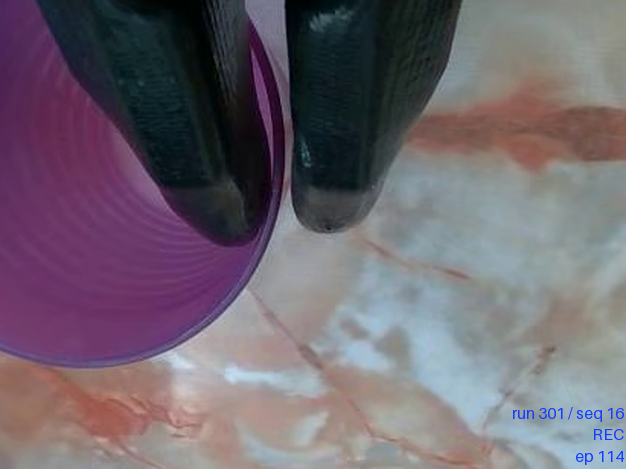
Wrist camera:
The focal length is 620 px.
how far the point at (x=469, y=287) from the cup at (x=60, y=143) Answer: About 13.0 cm
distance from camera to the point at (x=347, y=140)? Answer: About 7.0 cm
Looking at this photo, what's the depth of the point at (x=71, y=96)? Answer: About 15.3 cm
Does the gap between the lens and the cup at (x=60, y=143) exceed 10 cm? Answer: Yes
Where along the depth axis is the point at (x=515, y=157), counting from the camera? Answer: About 18.0 cm
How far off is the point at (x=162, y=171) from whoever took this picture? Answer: About 7.4 cm
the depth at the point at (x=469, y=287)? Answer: About 20.2 cm
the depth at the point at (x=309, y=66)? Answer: About 6.4 cm
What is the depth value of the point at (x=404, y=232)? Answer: About 19.6 cm
